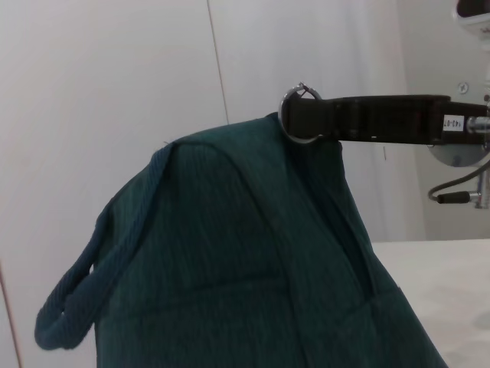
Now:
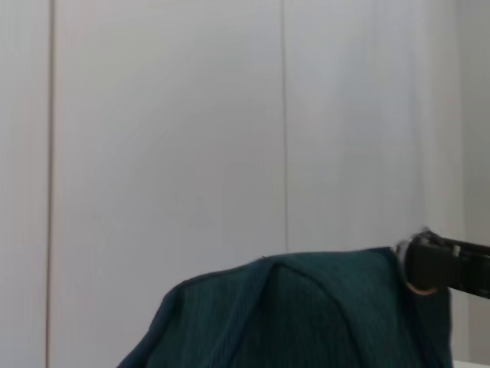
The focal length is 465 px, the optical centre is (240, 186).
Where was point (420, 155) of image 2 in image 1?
[359, 55]
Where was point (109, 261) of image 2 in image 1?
[53, 200]
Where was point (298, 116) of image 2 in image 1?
[228, 30]
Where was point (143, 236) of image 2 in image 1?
[85, 172]
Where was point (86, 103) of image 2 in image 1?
out of view
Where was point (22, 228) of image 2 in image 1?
out of view
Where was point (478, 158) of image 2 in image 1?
[417, 51]
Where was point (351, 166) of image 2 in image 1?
[290, 76]
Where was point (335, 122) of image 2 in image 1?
[267, 31]
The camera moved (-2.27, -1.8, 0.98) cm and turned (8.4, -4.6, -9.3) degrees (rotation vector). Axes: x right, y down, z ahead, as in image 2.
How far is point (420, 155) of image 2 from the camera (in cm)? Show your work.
In image 1: (359, 55)
Lens distortion: small
Without the rotation = (359, 55) rotated by (-8.4, 4.6, 9.3) degrees = (410, 147)
Parallax in x = 410 - 420 = -10 px
Pixels from centre = 410 - 240 = 170 px
Depth = (focal length * move right - pixels from centre * move ahead) / parallax = (465 * (-2.27) - 170 * 0.98) / (-10) = (-1055.55 - 166.6) / (-10) = -1222.15 / (-10) = 122.2 cm
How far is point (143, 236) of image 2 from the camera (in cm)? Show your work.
In image 1: (85, 172)
Lens distortion: small
Without the rotation = (85, 172) rotated by (-8.4, 4.6, 9.3) degrees = (124, 218)
Parallax in x = 124 - 143 = -19 px
Pixels from centre = 124 - 240 = -116 px
Depth = (focal length * move right - pixels from centre * move ahead) / parallax = (465 * (-2.27) - (-116) * 0.98) / (-19) = (-1055.55 - (-113.68)) / (-19) = -941.87 / (-19) = 49.6 cm
